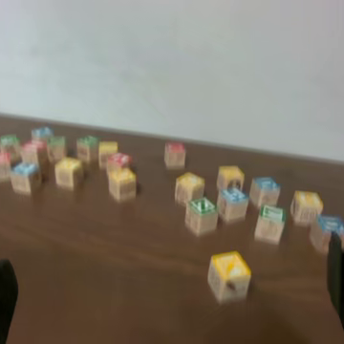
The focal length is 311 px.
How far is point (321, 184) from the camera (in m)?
0.516
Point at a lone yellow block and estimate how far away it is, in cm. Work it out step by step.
Position in the image: (229, 275)
Opposite edges: (224, 252), (234, 300)
Size in the image = √((234 - 224)² + (300 - 252)²) = 49 px
Actual size ≈ 4.7 cm
Distance = focal length × actual size / size in the image = 311 × 4.7 / 49 = 29.8 cm
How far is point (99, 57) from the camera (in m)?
0.600
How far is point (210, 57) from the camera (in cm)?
55.9
